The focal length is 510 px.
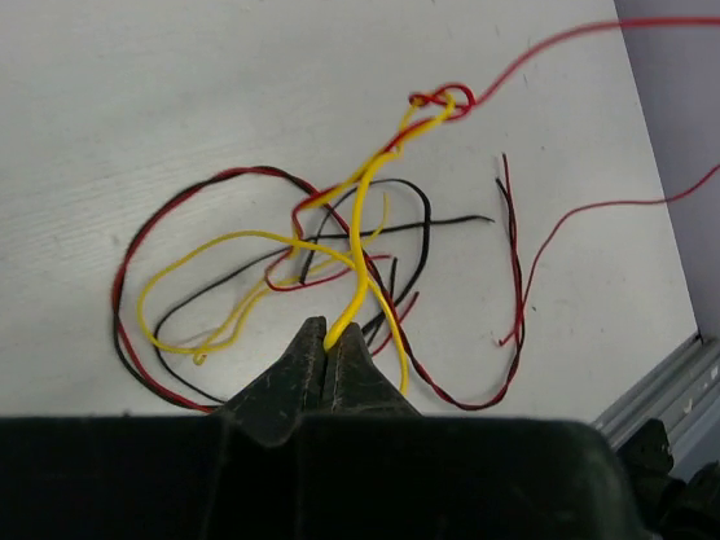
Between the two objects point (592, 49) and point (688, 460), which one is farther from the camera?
point (688, 460)

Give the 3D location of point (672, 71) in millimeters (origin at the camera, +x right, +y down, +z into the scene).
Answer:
(381, -241, 621)

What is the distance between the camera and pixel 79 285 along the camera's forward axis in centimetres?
31.6

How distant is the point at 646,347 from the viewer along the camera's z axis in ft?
2.01

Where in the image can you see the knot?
(439,100)

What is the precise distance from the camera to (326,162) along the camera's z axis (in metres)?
0.41

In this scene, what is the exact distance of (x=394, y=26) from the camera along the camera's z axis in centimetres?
44.3

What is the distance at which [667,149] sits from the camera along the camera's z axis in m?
0.66

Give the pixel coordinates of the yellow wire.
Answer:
(356, 242)

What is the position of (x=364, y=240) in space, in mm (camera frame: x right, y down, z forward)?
(4, -24, 421)

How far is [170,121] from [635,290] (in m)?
0.54

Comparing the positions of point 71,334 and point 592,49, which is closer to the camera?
point 71,334

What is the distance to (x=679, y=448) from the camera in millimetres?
641

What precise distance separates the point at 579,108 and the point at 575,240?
0.15 metres

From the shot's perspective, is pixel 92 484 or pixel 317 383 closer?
pixel 92 484

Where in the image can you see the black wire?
(453, 219)

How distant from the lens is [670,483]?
51.9 cm

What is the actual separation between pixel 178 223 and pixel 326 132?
13.9 cm

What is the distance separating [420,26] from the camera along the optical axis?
17.98 inches

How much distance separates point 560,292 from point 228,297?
351 mm
